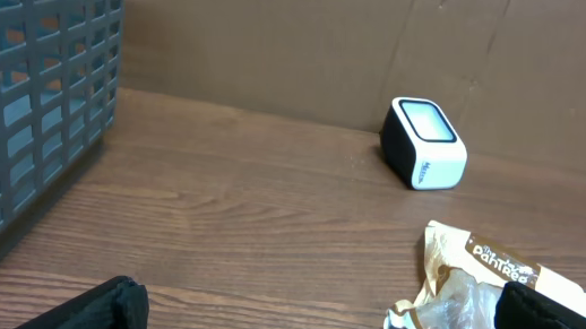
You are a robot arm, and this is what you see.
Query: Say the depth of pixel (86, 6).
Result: 0.293 m.
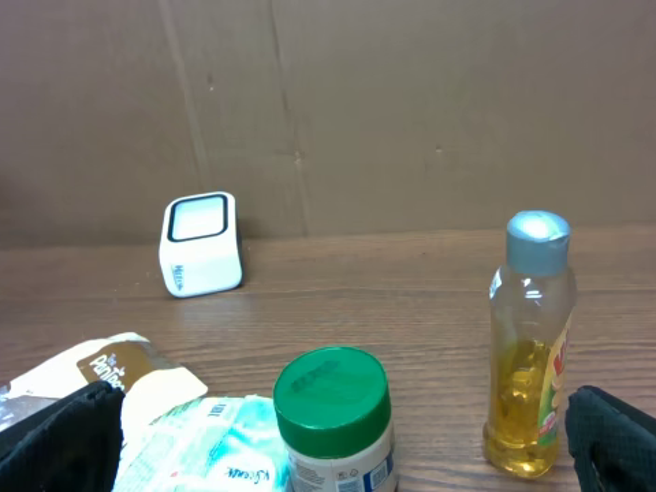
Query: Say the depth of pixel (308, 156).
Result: 0.608 m.
